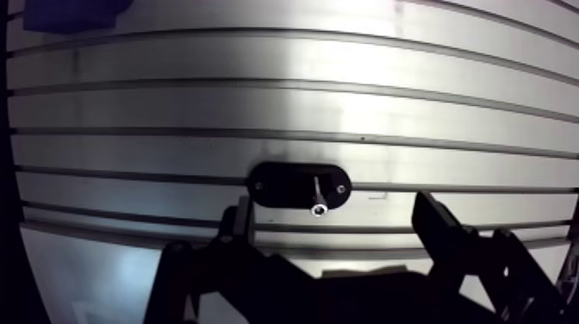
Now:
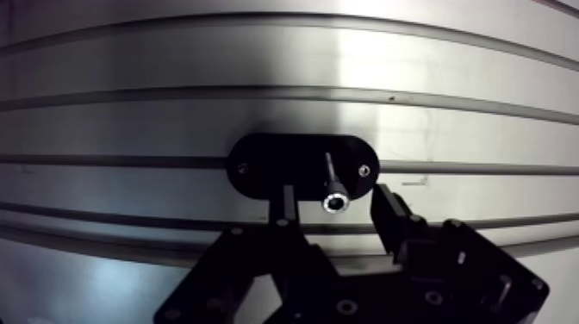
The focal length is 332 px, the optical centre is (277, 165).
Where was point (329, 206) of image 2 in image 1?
[315, 212]
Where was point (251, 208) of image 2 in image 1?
[263, 213]
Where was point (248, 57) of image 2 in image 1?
[264, 110]
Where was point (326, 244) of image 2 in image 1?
[315, 239]
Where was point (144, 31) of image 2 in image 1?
[189, 86]
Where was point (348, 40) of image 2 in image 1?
[334, 99]
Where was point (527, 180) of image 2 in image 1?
[470, 197]
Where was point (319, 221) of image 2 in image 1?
[309, 222]
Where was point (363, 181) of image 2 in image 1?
[339, 196]
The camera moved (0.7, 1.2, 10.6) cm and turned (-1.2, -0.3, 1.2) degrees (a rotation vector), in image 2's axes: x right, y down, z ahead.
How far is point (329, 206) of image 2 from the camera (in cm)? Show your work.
In image 1: (315, 212)
Lens distortion: small
With the camera's turn undone = (315, 212) rotated by (1.2, 0.3, -1.2) degrees = (318, 204)
Disparity in x = 318 - 329 = -11 px
Pixels from centre = 318 - 277 = 41 px
Depth = (focal length * move right - pixels from centre * move ahead) / disparity = (332 * 0.7 - 41 * 10.6) / (-11) = (232.4 - 434.6) / (-11) = -202.2 / (-11) = 18.4 cm
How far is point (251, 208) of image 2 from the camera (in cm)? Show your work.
In image 1: (263, 213)
Lens distortion: small
With the camera's turn undone = (263, 213) rotated by (1.2, 0.3, -1.2) degrees = (266, 206)
Disparity in x = 266 - 251 = 15 px
Pixels from centre = 266 - 277 = -11 px
Depth = (focal length * move right - pixels from centre * move ahead) / disparity = (332 * 0.7 - (-11) * 10.6) / 15 = (232.4 - (-116.6)) / 15 = 349 / 15 = 23.3 cm
